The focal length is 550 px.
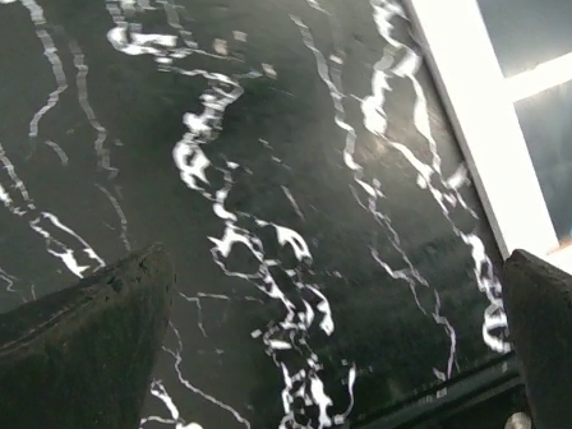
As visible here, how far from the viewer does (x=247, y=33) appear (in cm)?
29.4

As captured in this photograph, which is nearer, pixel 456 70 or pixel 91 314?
pixel 91 314

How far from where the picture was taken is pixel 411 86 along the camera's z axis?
0.305 metres

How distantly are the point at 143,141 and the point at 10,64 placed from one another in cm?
7.5

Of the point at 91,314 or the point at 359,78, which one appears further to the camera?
the point at 359,78

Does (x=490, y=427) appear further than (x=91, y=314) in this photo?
Yes

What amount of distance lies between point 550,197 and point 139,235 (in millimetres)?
249

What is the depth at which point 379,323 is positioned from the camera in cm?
35.4

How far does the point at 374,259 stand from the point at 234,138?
0.112 meters

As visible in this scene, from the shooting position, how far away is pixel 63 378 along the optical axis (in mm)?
97

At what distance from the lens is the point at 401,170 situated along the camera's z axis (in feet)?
1.053

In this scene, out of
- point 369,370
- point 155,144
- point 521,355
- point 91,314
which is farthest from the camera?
point 369,370

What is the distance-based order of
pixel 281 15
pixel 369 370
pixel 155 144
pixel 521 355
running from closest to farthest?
pixel 521 355
pixel 281 15
pixel 155 144
pixel 369 370

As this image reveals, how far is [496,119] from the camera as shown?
1.019 ft

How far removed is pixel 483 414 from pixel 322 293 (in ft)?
0.505

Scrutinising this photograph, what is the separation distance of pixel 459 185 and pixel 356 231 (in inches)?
2.67

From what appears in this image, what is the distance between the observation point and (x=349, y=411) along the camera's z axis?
37.4 cm

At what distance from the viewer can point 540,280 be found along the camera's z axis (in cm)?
11.7

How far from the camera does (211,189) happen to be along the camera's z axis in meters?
0.321

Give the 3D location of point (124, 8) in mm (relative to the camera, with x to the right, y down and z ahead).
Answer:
(-82, -106, 288)

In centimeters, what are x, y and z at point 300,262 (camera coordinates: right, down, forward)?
(1.0, 2.9, 33.8)

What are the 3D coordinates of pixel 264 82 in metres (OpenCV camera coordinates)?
(-0.011, -0.072, 0.302)

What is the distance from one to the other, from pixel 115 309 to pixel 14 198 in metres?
0.234
